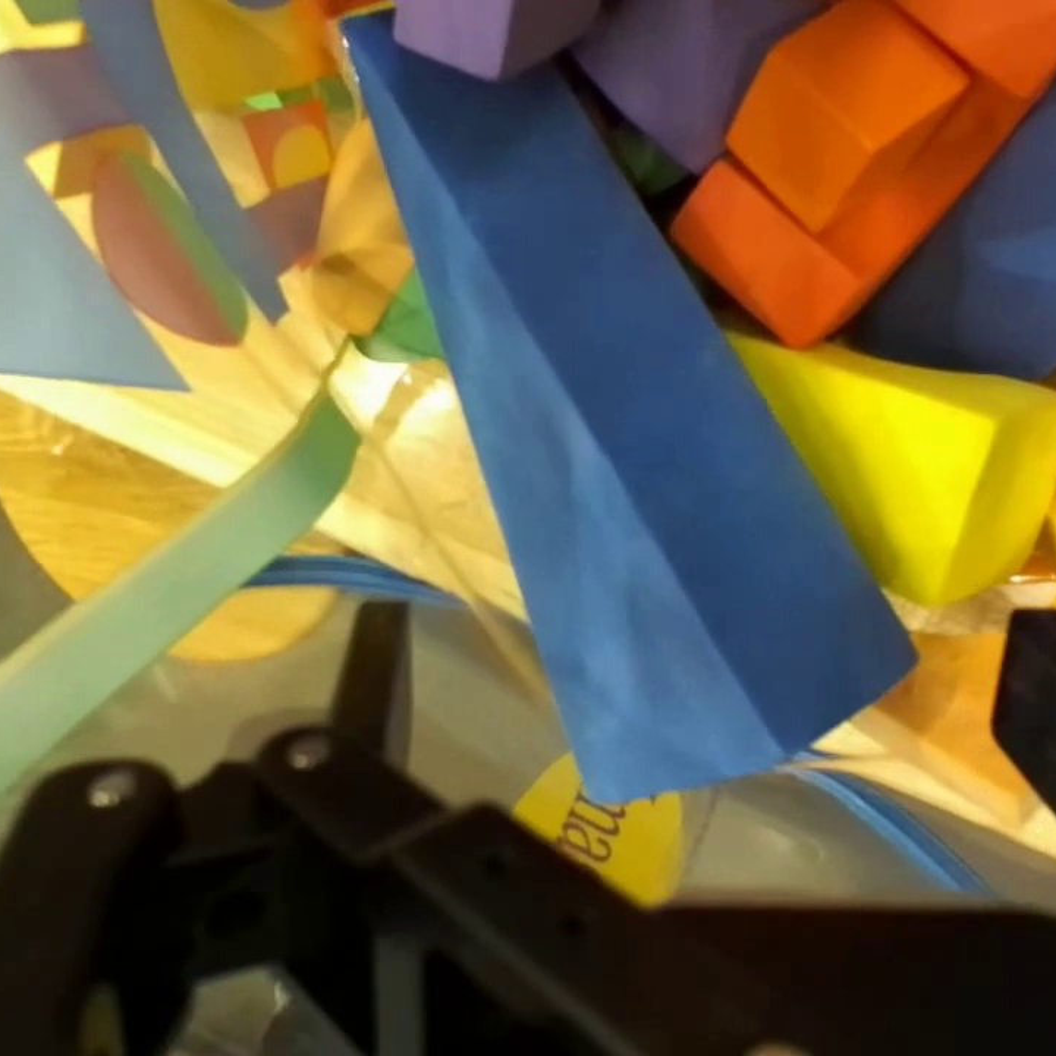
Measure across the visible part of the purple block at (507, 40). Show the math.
Physical span ≈ 3.2 cm
Endpoints: (396, 40), (575, 40)
Apparent span = 575 − 396 = 179 px
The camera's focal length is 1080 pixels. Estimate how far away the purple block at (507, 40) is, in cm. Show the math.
Distance = focal length × physical span / apparent span = 1080 × 3.2 / 179 = 19.3 cm
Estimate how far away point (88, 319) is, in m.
0.167
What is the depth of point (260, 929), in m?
0.114
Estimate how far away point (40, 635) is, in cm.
15.6
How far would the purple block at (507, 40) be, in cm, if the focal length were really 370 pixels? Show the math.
Distance = focal length × physical span / apparent span = 370 × 3.2 / 179 = 6.6 cm
